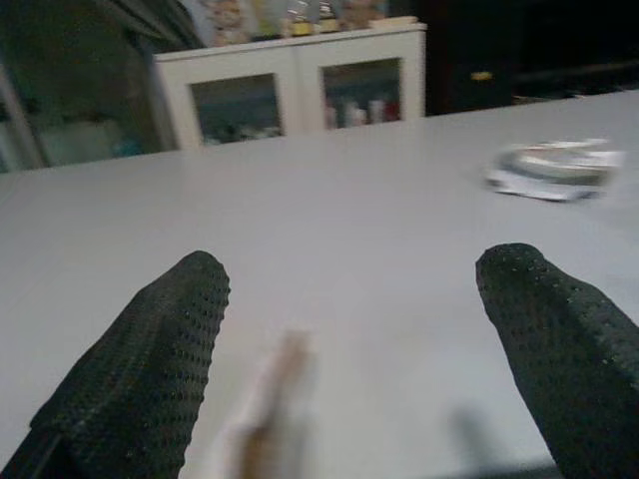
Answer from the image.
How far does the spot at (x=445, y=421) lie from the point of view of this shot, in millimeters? 191 mm
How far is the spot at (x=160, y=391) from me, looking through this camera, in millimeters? 65 mm
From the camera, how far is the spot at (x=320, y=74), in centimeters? 115.8 cm
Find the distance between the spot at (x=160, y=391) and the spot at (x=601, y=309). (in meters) 0.074 m
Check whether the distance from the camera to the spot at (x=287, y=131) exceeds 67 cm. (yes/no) yes
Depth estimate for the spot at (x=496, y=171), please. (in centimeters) 46.5 cm
